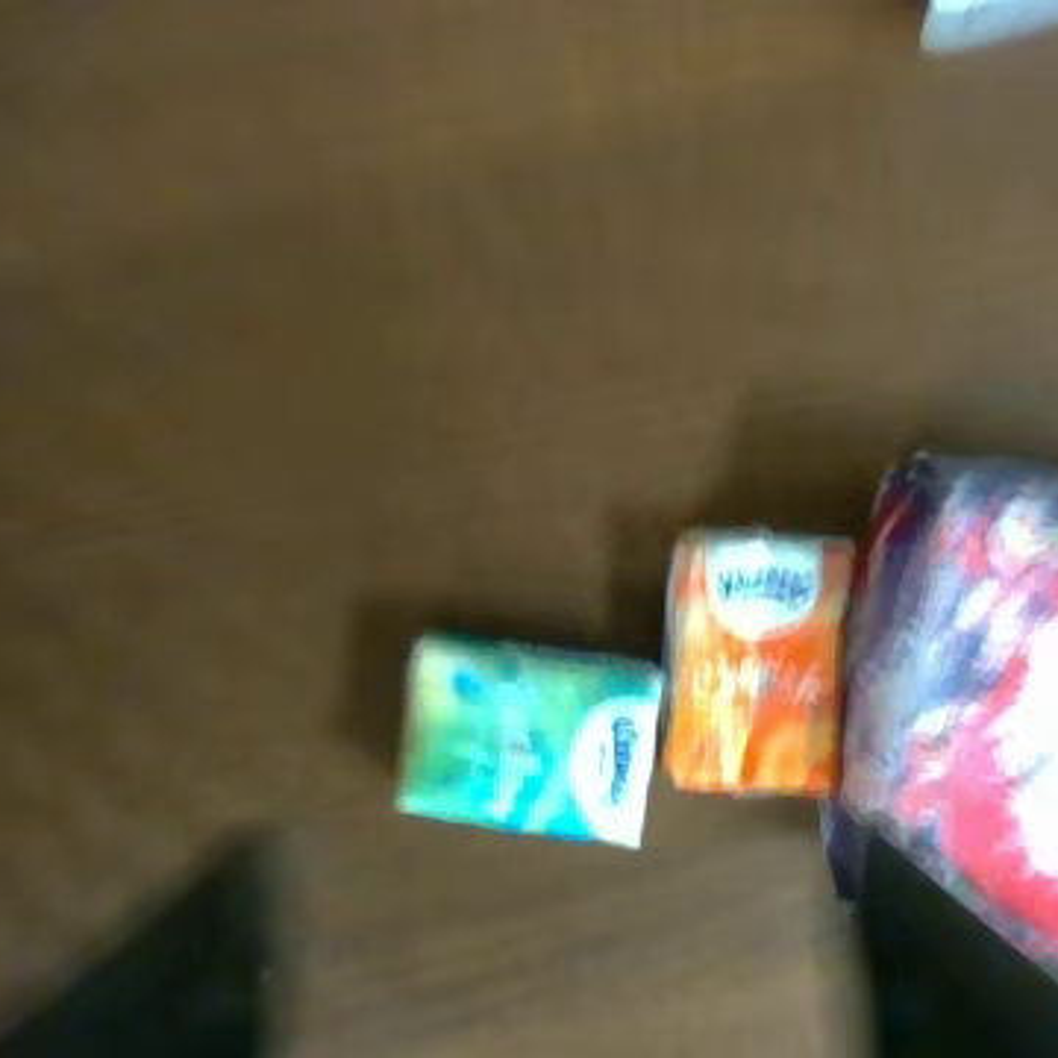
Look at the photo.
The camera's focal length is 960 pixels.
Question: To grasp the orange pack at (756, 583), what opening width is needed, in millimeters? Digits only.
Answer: 49

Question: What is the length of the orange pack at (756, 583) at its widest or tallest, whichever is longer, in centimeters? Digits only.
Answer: 7.8

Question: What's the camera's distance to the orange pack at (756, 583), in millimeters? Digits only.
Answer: 282

